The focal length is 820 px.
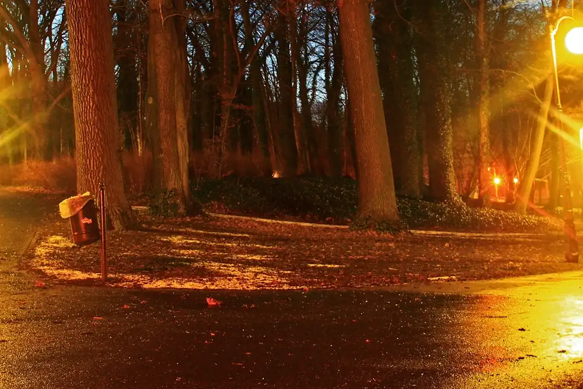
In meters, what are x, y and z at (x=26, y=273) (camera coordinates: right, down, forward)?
(-3.94, 1.16, 12.20)

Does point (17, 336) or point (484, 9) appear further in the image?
point (484, 9)

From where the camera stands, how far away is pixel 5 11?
36.6 m

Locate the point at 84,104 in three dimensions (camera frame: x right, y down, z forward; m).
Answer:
(-4.12, -1.80, 16.19)

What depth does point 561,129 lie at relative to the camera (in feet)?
52.4

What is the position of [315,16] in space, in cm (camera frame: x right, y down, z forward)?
(123, -901, 4101)

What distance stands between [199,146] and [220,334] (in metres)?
30.9

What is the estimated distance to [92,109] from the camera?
16153mm

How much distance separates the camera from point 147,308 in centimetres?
952

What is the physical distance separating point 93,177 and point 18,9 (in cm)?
2826

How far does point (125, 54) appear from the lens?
3821cm

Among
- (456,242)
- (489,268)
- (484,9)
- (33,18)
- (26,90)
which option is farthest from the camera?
(26,90)

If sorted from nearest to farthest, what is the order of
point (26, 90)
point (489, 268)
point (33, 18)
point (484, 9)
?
1. point (489, 268)
2. point (484, 9)
3. point (33, 18)
4. point (26, 90)

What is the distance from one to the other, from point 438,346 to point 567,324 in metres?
2.07

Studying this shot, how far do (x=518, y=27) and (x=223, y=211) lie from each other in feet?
76.7

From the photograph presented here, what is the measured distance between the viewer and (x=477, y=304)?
10627 mm

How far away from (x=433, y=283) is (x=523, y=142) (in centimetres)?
3588

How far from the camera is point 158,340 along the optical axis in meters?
7.83

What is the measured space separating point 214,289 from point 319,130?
3711 cm

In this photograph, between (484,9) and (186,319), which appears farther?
(484,9)

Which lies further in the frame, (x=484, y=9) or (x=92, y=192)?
(x=484, y=9)

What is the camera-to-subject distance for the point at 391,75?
2964cm

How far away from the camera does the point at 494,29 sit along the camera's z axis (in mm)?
41237
